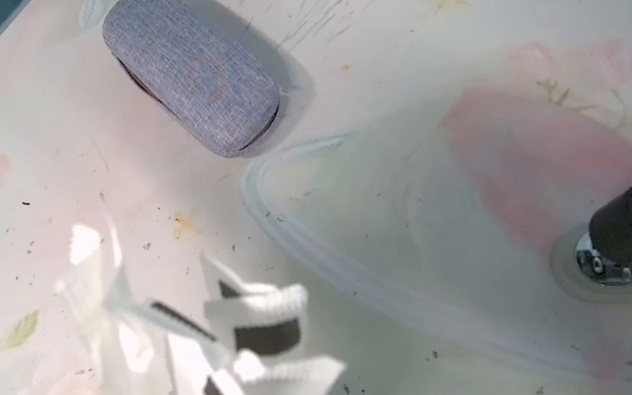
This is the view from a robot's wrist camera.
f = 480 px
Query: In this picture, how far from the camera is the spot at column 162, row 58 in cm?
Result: 32.9 cm
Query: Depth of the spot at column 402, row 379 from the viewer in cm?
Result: 25.8 cm
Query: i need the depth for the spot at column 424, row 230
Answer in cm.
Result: 29.2 cm
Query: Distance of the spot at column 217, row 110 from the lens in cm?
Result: 31.1 cm
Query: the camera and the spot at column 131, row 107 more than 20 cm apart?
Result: yes
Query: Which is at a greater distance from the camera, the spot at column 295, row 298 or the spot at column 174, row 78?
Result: the spot at column 174, row 78
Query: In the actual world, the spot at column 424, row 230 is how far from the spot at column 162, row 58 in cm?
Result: 19.8 cm
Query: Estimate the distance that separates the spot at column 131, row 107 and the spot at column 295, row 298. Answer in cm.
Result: 30.6 cm
